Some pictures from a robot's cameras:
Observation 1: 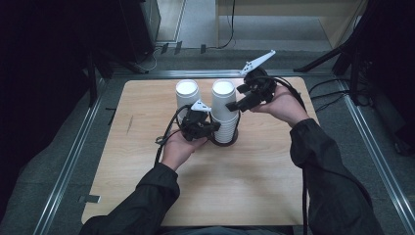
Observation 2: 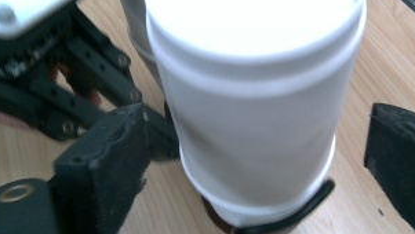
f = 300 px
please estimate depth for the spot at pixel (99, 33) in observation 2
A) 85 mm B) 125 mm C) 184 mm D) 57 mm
C
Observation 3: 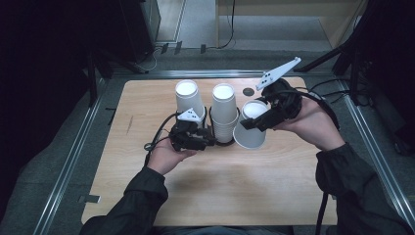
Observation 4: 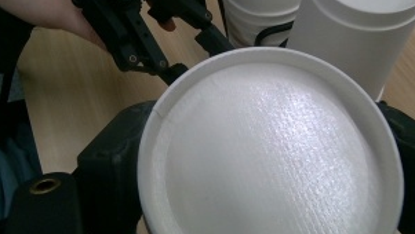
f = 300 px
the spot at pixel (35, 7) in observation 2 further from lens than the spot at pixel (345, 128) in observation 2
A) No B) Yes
A
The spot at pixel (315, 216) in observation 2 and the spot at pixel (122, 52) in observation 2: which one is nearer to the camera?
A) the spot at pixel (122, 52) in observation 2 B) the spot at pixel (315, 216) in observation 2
A
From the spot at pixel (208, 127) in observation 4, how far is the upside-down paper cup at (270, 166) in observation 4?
19 mm
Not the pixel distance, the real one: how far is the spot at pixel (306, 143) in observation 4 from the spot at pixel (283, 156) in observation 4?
7 mm
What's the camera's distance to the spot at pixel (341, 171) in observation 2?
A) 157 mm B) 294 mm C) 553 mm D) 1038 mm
B
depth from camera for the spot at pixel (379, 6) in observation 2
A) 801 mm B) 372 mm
B
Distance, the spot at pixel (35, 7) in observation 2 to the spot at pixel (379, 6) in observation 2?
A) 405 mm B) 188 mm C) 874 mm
A
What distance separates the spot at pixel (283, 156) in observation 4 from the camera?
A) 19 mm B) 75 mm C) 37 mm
B
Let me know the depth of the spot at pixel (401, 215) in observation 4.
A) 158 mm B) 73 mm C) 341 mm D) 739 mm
B
